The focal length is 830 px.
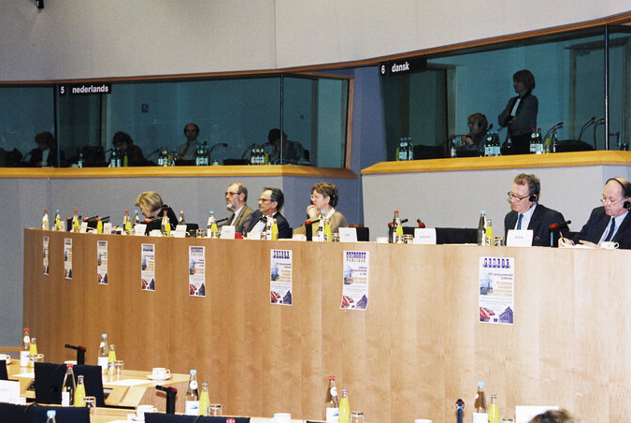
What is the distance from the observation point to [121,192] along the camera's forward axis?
9.98m

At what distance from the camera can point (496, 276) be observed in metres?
4.57

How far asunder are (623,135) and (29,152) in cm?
720

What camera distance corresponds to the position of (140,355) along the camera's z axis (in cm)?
656

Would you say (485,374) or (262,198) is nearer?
(485,374)

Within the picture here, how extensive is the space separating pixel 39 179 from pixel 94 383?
248 inches

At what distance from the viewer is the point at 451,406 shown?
4.77 metres

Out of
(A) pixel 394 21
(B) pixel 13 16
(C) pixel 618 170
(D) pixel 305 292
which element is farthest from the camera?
(B) pixel 13 16

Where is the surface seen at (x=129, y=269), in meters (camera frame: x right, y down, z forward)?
(-1.52, 0.48, 6.79)

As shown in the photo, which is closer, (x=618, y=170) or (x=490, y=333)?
(x=490, y=333)

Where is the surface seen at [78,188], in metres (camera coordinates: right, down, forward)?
(-2.93, -0.28, 10.27)

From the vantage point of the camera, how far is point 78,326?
7338 mm

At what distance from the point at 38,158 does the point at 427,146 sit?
202 inches

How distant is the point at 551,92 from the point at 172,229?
12.0 feet

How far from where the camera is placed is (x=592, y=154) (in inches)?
258

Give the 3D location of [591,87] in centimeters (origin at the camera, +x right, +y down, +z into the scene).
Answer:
(229, -103, 684)

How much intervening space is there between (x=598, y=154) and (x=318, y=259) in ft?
8.46

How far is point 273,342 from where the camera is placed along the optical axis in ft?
18.6

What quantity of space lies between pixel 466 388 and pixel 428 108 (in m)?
4.20

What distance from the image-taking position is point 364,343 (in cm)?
518

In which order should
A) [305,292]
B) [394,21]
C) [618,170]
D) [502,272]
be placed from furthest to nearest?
[394,21], [618,170], [305,292], [502,272]

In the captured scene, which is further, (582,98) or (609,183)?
(582,98)

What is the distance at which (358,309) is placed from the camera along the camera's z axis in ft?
17.1
